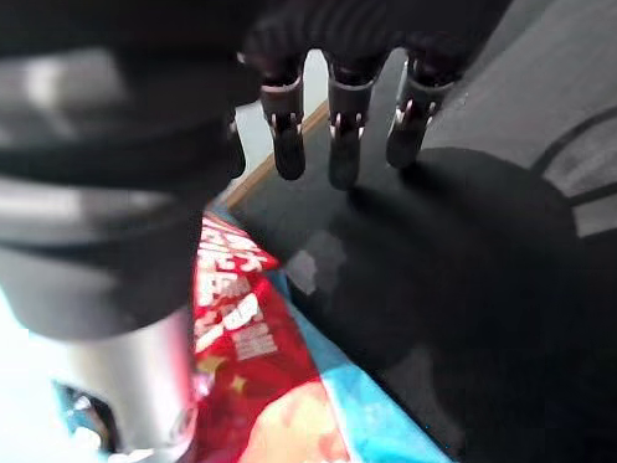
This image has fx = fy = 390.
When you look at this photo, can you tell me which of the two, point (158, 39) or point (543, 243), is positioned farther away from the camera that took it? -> point (543, 243)
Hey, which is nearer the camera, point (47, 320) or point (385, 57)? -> point (47, 320)
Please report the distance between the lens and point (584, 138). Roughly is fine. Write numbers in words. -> thirteen centimetres
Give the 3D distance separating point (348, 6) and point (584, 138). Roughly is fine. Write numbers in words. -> ten centimetres
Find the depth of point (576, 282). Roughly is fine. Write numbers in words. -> ten centimetres
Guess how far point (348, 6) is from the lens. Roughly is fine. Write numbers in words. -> seven centimetres
